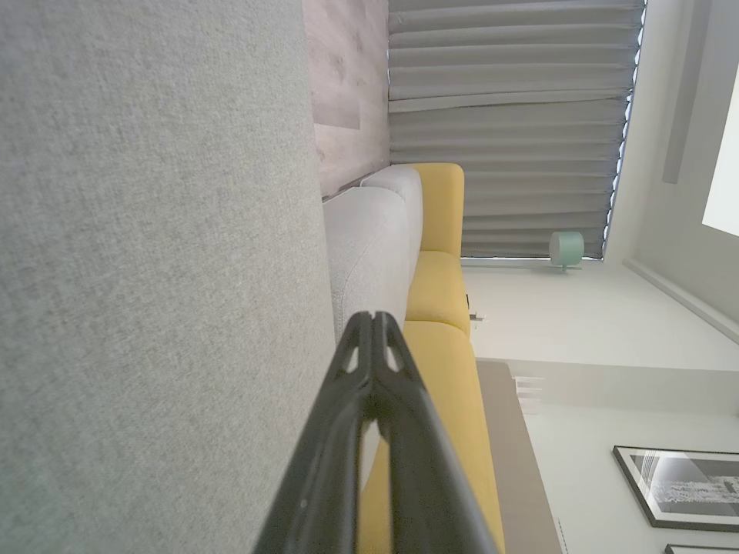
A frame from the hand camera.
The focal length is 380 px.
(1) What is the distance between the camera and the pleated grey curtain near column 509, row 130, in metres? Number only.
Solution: 3.32
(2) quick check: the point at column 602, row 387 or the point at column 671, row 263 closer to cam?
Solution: point at column 602, row 387
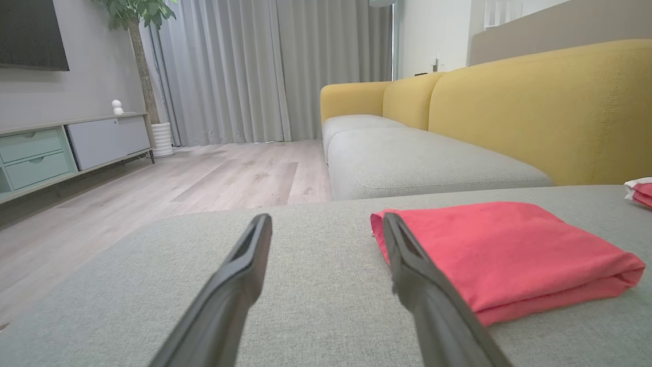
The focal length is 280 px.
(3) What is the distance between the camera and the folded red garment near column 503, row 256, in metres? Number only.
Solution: 0.25
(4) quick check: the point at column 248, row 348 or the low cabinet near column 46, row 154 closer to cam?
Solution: point at column 248, row 348
